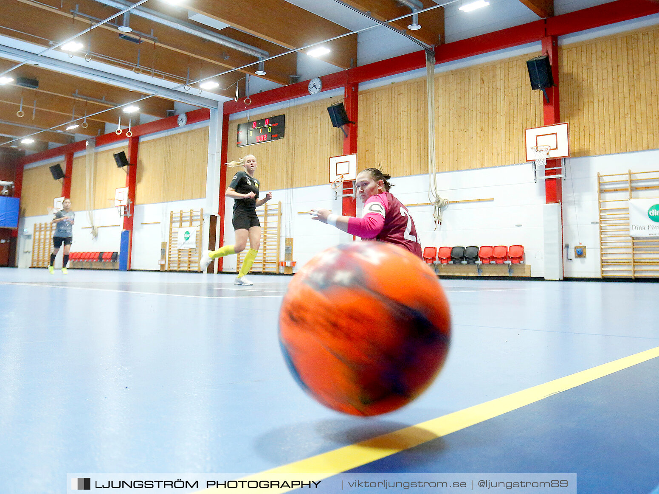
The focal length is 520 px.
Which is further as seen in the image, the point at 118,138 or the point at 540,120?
the point at 118,138

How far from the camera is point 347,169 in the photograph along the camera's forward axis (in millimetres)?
15370

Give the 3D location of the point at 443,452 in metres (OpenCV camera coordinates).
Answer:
(0.22, 0.40, 1.00)

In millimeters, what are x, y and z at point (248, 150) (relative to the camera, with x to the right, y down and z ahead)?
(-2959, -3527, 18690)

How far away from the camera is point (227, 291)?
6379mm

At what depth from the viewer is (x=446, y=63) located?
560 inches

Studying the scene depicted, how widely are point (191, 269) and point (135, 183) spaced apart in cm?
532

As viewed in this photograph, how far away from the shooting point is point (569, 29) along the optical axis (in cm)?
1225

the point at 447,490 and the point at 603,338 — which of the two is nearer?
the point at 447,490

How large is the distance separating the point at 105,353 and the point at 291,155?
1581cm

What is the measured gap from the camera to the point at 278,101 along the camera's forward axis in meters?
17.6

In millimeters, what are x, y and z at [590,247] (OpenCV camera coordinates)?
(6187, 15, 12326)

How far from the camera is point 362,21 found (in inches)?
580

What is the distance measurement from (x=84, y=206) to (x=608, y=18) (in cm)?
2261

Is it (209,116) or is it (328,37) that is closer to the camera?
(328,37)

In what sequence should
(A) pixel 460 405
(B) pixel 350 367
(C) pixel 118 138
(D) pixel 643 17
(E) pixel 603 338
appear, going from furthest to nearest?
(C) pixel 118 138
(D) pixel 643 17
(E) pixel 603 338
(A) pixel 460 405
(B) pixel 350 367

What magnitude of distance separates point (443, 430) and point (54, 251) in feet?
45.0

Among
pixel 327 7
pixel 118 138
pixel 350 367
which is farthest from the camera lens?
pixel 118 138

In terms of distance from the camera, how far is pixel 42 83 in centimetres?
1760

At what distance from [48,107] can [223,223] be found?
332 inches

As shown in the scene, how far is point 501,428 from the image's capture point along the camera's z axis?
113 centimetres

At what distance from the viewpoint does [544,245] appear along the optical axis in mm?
12474

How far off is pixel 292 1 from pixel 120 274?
975cm
